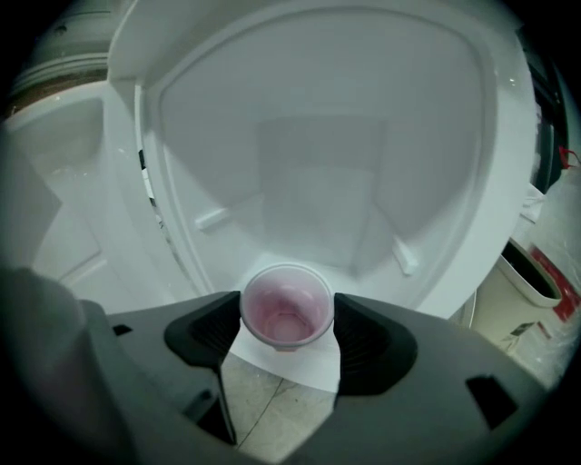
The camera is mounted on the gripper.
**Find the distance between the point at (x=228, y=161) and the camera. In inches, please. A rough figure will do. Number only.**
7

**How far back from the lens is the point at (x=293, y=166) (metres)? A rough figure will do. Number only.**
0.20

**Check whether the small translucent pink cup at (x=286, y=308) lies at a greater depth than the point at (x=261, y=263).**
Nope

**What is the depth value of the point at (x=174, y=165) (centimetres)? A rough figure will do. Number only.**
11

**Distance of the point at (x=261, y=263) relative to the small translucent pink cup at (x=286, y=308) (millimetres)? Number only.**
180

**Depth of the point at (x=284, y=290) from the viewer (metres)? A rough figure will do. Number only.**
0.10

